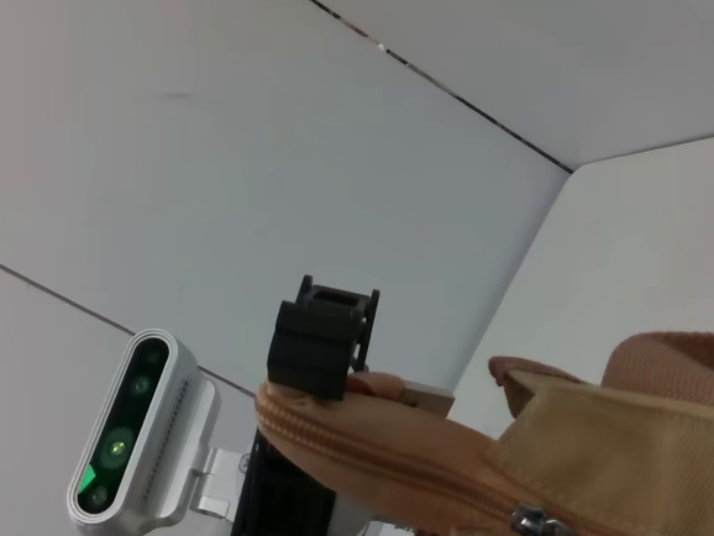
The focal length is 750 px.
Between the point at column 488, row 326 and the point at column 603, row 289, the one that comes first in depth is the point at column 603, row 289.
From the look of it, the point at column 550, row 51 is 0.670 metres from the camera.
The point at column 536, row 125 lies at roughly 0.820 metres from the camera.
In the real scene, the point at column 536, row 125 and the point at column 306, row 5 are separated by 0.281 metres, point to point.
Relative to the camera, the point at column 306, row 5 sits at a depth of 0.809 metres.
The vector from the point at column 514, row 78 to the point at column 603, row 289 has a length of 0.231 metres.
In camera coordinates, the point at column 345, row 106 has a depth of 0.823 metres.
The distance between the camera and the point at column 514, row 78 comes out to 0.750 metres.
